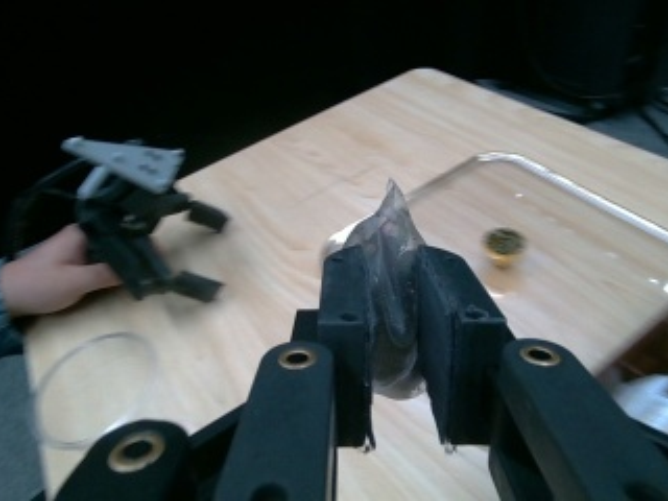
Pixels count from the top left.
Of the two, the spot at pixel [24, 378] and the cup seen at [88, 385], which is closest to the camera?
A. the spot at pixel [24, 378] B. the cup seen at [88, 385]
B.
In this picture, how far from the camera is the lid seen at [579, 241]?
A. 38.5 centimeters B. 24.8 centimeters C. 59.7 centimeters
A.
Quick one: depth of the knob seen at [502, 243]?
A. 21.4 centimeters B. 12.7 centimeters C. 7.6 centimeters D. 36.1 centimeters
D.
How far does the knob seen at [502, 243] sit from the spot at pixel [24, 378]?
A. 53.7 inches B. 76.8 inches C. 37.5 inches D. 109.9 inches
A.
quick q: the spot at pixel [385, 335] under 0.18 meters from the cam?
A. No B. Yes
B.
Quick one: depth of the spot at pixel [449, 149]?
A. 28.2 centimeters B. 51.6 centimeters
B.
